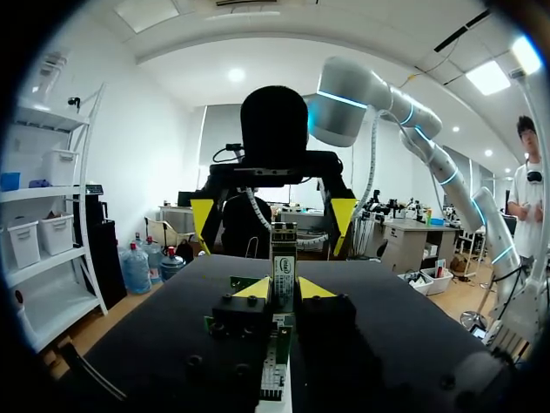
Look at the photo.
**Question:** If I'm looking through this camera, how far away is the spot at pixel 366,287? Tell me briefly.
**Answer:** Roughly 43 cm.

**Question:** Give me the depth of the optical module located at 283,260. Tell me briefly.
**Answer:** About 10 cm.

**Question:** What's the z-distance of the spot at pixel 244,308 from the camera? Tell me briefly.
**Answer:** Roughly 7 cm.

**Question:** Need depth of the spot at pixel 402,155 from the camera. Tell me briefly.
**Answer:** 279 cm or so.

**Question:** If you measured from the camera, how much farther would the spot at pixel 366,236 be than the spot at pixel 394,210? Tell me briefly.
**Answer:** Estimated 42 cm.

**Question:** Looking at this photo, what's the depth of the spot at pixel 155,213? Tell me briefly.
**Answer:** Roughly 234 cm from the viewpoint.

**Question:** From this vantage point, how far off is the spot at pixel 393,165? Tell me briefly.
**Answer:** Depth: 281 cm.

